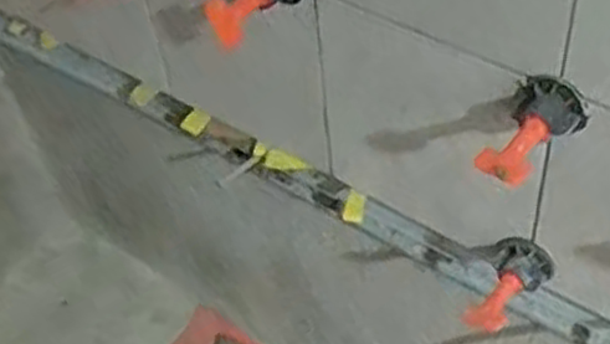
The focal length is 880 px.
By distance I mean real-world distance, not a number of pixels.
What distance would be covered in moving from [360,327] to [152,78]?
0.914ft

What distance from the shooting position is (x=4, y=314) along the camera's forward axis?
1003 millimetres

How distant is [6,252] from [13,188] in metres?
0.075

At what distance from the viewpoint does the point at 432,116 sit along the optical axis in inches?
19.60

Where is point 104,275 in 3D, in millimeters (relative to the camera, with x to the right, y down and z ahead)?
(-232, 121, 1033)

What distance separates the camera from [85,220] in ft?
3.335

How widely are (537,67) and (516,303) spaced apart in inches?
8.22

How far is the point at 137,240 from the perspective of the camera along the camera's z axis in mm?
1020

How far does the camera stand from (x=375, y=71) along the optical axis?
50.9cm

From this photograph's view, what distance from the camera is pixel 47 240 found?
1012 millimetres

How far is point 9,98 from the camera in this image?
916mm

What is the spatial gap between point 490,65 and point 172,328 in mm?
675

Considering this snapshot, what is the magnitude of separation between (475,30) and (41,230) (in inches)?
27.43

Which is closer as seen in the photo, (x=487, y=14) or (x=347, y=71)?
(x=487, y=14)

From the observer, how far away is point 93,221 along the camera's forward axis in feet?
3.341

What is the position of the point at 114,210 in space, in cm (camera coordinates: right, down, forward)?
(-21.4, 4.5, 101.0)

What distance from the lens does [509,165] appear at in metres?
0.395

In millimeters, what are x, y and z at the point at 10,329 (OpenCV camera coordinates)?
(-331, 179, 1001)

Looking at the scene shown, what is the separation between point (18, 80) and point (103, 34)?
24.3cm
